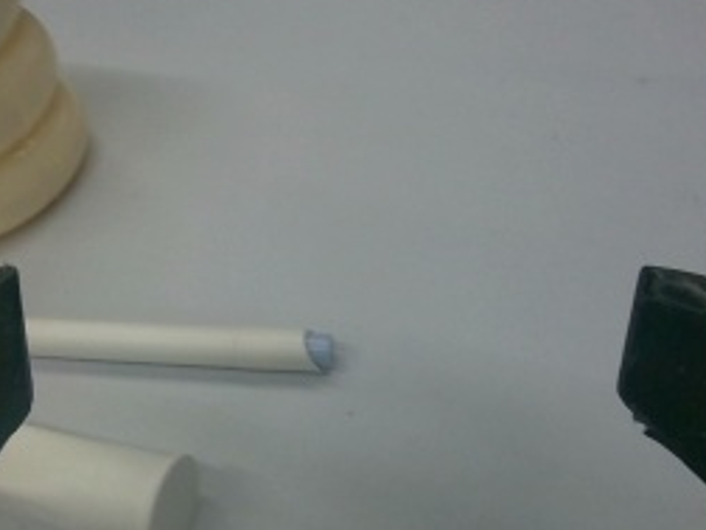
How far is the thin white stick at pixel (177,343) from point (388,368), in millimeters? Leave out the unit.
64
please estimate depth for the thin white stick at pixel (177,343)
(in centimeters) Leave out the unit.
18.3
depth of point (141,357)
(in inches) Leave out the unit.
7.3
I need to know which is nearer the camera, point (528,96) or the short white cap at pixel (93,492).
short white cap at pixel (93,492)
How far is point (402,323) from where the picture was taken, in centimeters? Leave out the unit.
19.5
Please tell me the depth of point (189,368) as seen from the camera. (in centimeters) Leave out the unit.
18.8
